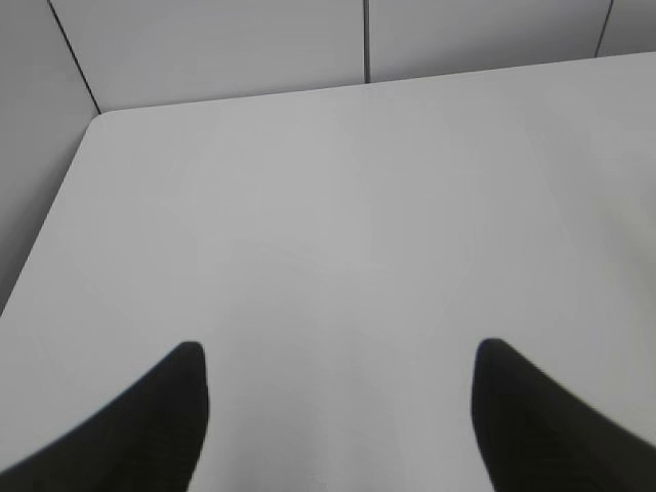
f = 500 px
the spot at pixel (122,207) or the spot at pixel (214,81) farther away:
spot at pixel (214,81)
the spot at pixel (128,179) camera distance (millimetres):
620
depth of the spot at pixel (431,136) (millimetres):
637
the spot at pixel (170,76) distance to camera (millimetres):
735
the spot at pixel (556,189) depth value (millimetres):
548
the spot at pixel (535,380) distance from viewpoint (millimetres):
97
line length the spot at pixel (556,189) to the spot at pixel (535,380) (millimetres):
502
